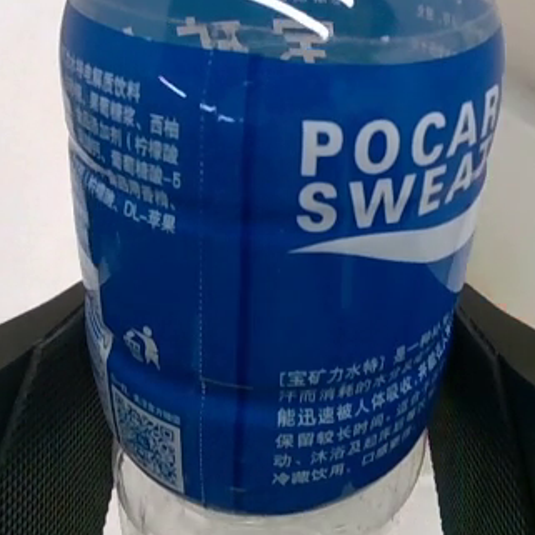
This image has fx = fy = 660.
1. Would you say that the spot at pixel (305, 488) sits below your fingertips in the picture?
yes
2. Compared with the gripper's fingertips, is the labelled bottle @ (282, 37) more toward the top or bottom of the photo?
top
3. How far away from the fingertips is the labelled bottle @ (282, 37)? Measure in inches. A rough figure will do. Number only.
3
